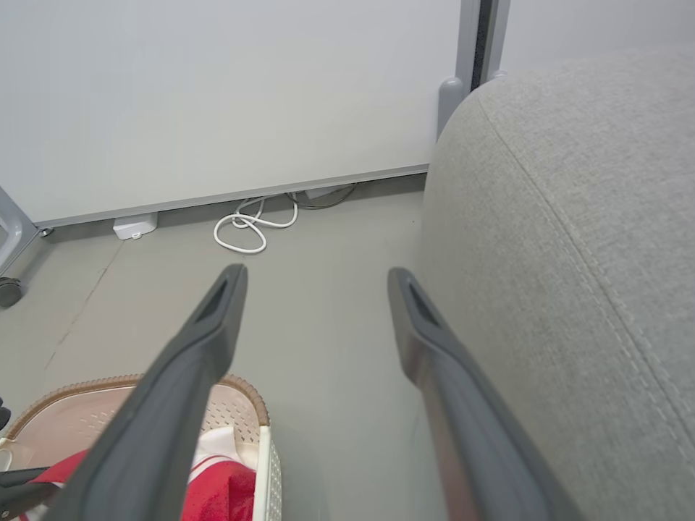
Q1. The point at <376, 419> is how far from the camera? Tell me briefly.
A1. The point at <376, 419> sits about 47 centimetres away.

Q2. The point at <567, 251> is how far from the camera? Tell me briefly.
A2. The point at <567, 251> sits about 20 centimetres away.

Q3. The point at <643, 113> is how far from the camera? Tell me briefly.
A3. The point at <643, 113> sits about 24 centimetres away.

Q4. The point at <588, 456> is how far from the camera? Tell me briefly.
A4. The point at <588, 456> sits about 15 centimetres away.

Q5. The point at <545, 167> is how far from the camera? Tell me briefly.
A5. The point at <545, 167> sits about 24 centimetres away.

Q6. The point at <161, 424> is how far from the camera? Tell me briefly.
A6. The point at <161, 424> sits about 6 centimetres away.

